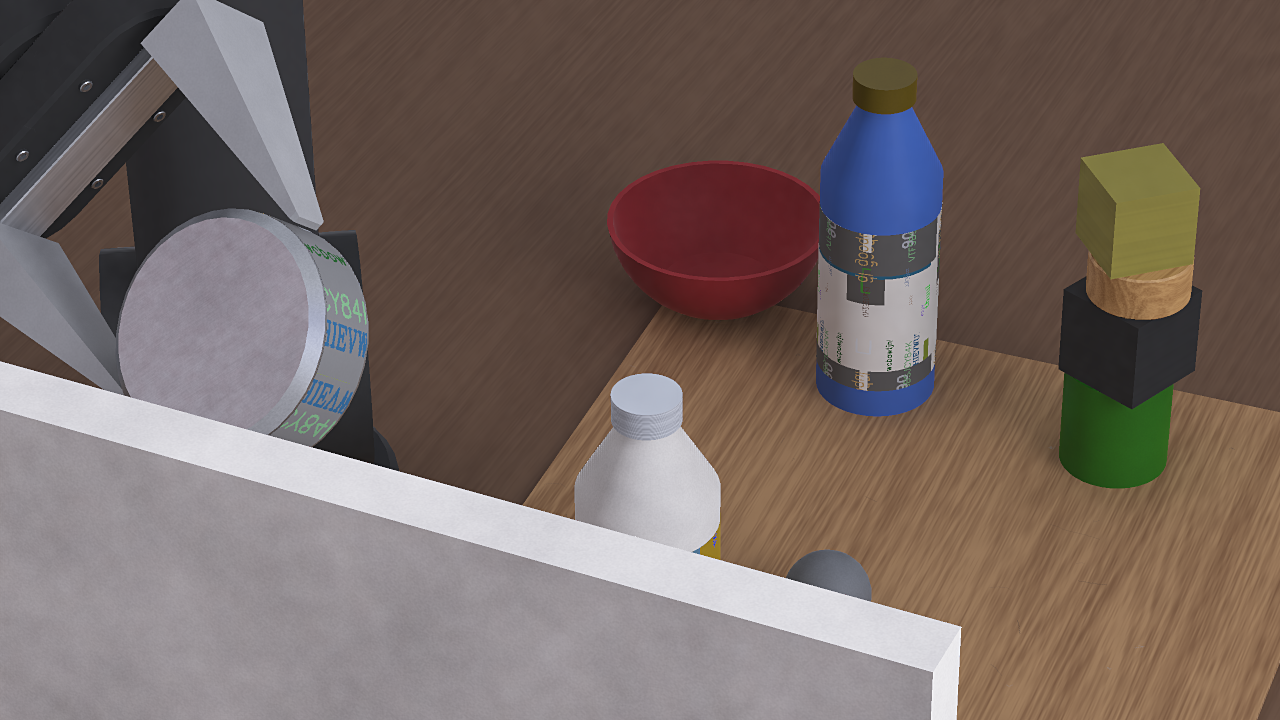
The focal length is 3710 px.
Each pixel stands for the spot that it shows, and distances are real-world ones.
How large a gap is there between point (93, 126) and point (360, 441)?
0.38 m

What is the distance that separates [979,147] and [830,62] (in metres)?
0.12

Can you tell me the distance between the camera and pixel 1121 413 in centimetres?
172.8

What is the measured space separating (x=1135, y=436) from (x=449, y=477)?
0.33 meters

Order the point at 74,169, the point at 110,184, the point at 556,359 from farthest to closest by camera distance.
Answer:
the point at 110,184
the point at 556,359
the point at 74,169

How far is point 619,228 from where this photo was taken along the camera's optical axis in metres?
1.88

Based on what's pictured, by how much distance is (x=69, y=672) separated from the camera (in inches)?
42.54

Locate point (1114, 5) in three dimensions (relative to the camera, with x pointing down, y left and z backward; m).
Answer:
(-0.205, -0.274, -2.138)

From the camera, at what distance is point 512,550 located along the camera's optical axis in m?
0.98

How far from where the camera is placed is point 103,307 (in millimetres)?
1626

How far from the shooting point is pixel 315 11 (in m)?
2.14

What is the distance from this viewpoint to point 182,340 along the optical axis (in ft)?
4.10

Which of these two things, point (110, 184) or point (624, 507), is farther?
point (110, 184)

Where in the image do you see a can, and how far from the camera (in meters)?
[245,326], 1.239 meters

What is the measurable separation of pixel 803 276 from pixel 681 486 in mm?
321

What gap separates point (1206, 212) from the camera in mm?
1956

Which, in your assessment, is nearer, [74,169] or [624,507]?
[74,169]

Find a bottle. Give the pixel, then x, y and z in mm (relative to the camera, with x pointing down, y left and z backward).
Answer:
[879, 250], at (-52, -113, -1748)

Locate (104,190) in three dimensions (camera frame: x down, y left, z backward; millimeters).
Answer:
(-91, 287, -1984)
